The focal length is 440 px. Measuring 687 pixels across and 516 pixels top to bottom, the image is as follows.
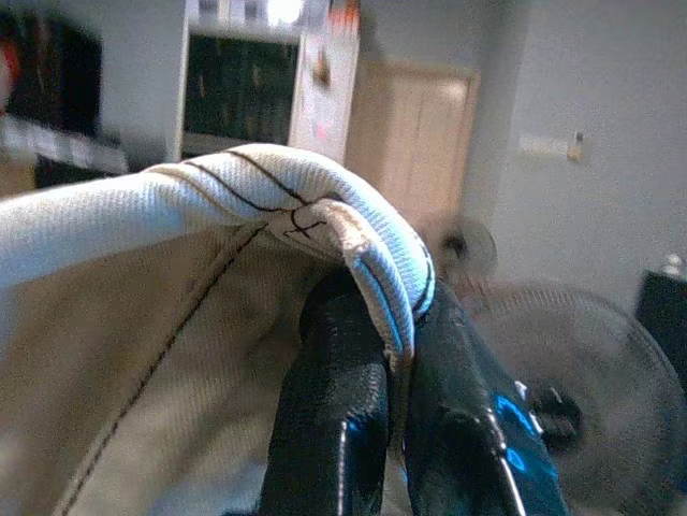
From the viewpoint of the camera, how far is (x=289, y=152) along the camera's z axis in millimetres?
69

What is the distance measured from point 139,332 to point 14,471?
3.8 centimetres

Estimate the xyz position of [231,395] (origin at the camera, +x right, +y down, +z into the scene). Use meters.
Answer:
(-0.024, 0.028, 0.091)

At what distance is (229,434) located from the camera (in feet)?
0.30

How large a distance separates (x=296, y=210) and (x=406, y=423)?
3.8 cm

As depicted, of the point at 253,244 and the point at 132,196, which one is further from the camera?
the point at 253,244

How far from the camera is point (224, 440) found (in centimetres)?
9.1

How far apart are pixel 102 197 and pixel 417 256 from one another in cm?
4.8

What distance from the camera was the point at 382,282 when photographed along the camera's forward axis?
2.48 inches

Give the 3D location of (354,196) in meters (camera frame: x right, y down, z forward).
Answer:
(0.001, -0.010, 0.068)

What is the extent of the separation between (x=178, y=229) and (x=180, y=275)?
0.03m

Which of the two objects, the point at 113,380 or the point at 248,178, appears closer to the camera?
the point at 248,178

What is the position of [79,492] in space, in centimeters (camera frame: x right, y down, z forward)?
(-5.8, 5.0, 9.4)

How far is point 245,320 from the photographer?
0.307ft

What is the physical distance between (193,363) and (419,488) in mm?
53

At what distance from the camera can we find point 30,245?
0.06 metres

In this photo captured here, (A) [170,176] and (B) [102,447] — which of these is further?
(B) [102,447]

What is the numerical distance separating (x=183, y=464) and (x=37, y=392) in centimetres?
3.4

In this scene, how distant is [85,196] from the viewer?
6.3 centimetres

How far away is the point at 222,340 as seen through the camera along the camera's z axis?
0.09 m

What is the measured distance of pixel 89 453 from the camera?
93 millimetres
